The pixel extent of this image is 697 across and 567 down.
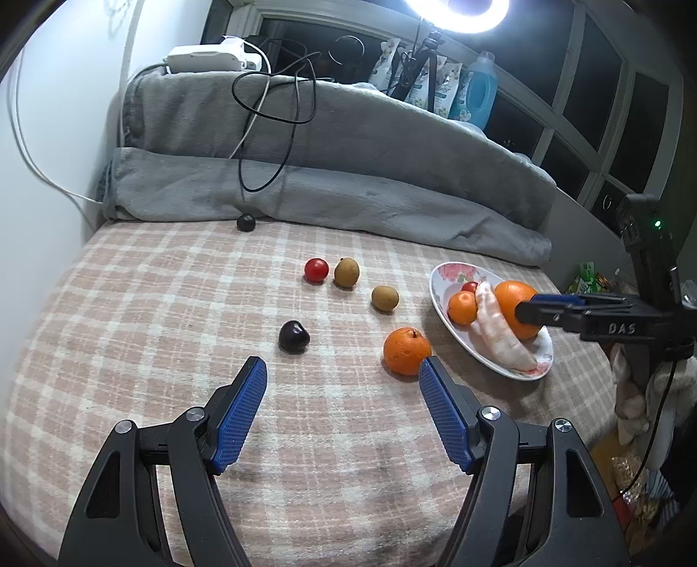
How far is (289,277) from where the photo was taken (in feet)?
0.898

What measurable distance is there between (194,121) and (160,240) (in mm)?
176

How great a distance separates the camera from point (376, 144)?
34.8 centimetres

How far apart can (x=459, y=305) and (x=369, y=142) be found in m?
0.257

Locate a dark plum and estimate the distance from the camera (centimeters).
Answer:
(294, 337), 20.2 centimeters

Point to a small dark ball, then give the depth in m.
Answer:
[246,223], 0.314 m

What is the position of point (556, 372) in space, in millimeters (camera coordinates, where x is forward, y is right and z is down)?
(255, 276, 108)

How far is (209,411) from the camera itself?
7.4cm

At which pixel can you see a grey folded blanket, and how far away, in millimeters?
(348, 183), 350 millimeters

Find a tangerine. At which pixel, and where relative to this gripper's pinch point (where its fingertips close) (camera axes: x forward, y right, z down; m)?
(406,351), offset (0.067, 0.048, 0.013)

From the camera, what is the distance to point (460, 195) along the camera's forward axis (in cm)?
42.1

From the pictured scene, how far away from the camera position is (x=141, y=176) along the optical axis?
0.264 meters

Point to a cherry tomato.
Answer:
(316, 269)

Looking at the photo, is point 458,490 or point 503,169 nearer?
point 458,490

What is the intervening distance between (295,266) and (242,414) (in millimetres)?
218

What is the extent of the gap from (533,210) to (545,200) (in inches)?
1.52

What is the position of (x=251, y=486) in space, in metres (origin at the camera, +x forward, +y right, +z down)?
(0.121, -0.055, 0.118)

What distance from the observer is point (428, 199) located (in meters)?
0.393

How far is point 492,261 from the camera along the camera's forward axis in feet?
1.438

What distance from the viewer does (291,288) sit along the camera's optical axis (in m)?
0.262

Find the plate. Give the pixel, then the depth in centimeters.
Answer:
(440, 279), 29.1 centimeters

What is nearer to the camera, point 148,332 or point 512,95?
point 148,332

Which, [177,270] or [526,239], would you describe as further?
[526,239]
